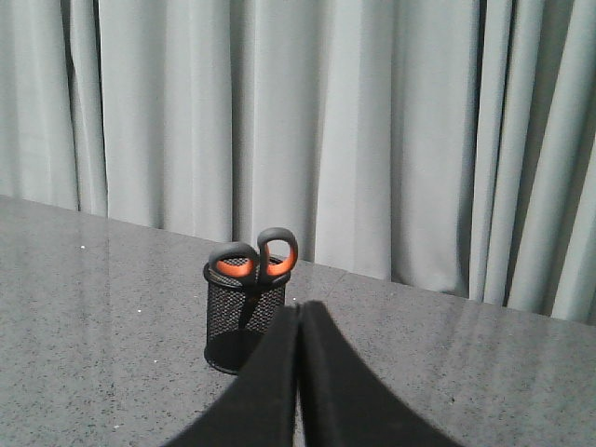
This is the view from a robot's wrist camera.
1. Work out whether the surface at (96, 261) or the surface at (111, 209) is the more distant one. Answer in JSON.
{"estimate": "surface at (111, 209)"}
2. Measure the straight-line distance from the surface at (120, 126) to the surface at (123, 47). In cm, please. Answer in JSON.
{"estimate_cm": 13.3}
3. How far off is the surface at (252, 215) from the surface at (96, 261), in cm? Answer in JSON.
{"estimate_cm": 25.1}
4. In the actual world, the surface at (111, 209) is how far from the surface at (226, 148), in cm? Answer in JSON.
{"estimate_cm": 28.4}
